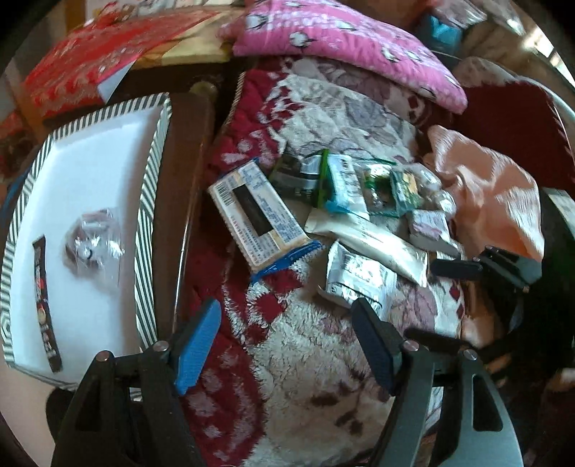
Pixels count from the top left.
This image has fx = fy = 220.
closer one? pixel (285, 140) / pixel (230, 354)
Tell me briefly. Pixel (230, 354), it seems.
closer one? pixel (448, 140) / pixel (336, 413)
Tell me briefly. Pixel (336, 413), it seems.
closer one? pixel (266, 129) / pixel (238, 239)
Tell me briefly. Pixel (238, 239), it seems.
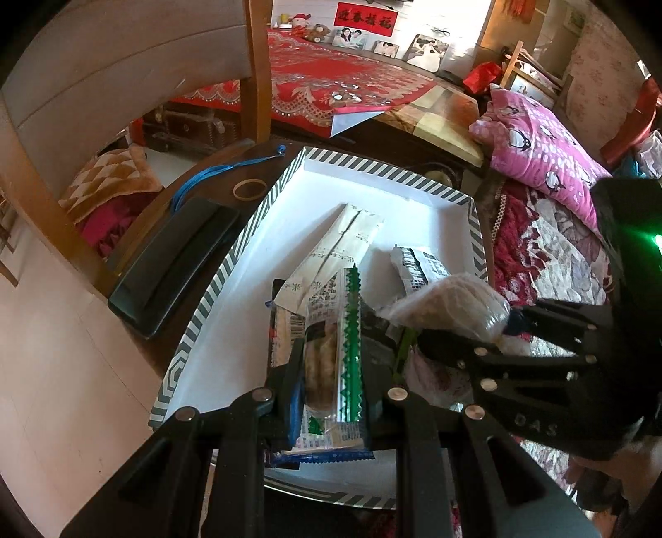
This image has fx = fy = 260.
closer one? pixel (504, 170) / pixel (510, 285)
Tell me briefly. Pixel (510, 285), it seems.
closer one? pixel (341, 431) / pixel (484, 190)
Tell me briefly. Pixel (341, 431), it seems.
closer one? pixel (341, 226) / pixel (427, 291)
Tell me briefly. Pixel (427, 291), it seems.
